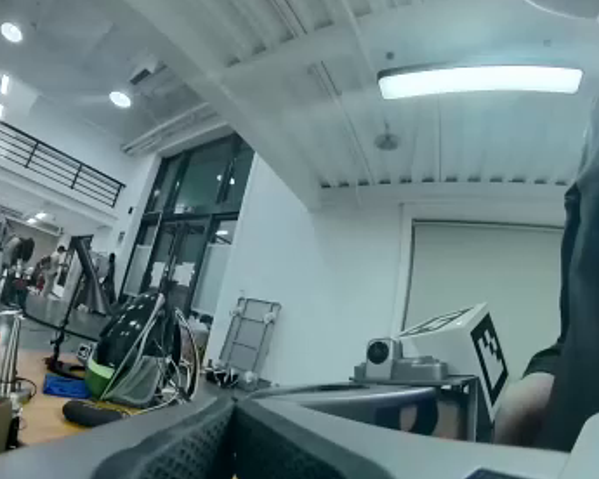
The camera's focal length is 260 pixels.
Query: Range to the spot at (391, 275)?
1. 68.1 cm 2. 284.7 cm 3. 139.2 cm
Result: 2.
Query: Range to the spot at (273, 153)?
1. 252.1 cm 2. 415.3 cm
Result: 1.
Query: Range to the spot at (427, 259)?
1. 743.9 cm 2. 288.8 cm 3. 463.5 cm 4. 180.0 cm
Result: 2.
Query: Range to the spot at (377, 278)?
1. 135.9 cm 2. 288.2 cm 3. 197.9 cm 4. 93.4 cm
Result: 2.
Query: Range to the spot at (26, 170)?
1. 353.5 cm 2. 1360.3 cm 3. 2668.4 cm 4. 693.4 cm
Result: 1.
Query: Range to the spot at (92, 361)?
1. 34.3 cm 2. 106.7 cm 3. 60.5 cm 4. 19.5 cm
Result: 3.
